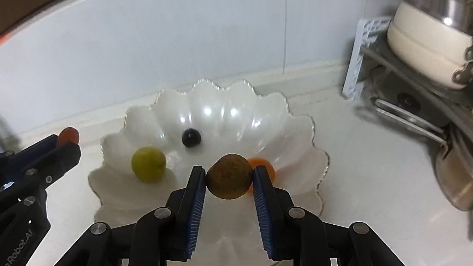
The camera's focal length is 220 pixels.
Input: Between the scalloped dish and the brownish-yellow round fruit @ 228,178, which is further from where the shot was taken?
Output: The scalloped dish sits farther back.
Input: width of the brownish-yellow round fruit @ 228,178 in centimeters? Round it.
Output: Something like 3 centimetres.
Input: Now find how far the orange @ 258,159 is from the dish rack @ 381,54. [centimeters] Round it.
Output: Best guess: 25 centimetres.
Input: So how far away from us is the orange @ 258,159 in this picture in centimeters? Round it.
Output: Around 26 centimetres.
